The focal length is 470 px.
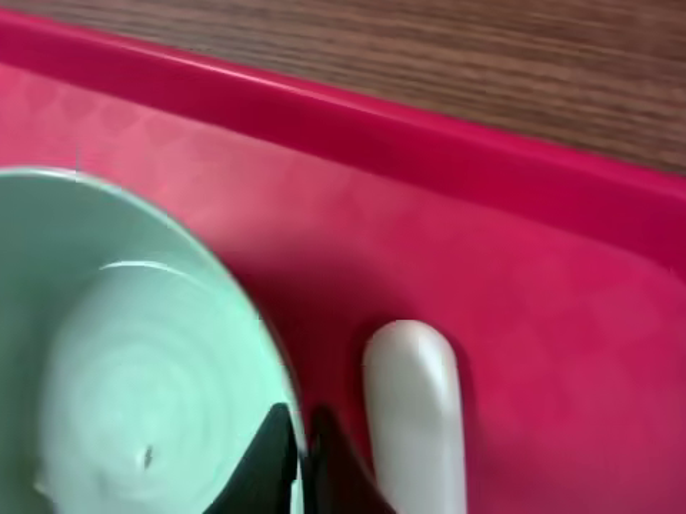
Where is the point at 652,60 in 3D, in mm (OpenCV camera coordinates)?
(72, -46, 114)

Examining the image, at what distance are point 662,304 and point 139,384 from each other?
0.419 ft

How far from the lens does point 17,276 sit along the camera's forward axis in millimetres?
108

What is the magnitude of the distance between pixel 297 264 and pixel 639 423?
85 millimetres

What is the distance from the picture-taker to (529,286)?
0.370 feet

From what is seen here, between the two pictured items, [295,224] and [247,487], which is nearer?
[247,487]

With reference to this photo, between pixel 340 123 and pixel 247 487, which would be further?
pixel 340 123

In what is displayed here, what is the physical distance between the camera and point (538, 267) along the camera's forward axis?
11.3 cm

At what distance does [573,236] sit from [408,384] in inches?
2.04

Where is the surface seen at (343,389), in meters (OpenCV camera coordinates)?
(0.000, 0.034, 0.119)

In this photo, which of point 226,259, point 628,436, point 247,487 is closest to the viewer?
point 247,487

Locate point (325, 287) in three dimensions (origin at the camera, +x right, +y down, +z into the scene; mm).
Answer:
(-5, 8, 122)

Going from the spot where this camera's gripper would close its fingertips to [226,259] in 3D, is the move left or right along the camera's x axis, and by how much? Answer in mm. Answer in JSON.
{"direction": "left", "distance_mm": 24}

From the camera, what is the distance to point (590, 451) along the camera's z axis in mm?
107

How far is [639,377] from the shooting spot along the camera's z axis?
0.351 feet

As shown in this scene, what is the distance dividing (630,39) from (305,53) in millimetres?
80

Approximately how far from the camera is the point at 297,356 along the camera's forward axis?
0.122 meters

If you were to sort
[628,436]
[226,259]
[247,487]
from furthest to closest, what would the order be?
[226,259] > [628,436] > [247,487]

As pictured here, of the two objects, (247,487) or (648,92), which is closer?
(247,487)

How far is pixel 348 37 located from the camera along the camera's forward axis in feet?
0.421

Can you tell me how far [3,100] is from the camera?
14.9 cm

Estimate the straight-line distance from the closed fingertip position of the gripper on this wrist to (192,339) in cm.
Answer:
4.1

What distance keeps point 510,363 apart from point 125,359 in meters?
0.098

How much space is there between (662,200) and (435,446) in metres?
0.072

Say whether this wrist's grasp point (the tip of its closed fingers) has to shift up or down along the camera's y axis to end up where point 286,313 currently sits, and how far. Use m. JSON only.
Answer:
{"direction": "up", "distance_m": 0.019}

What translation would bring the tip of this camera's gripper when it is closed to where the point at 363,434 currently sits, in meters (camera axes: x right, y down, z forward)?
(0.014, 0.010, 0.024)

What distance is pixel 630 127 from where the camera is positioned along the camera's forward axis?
0.114 m
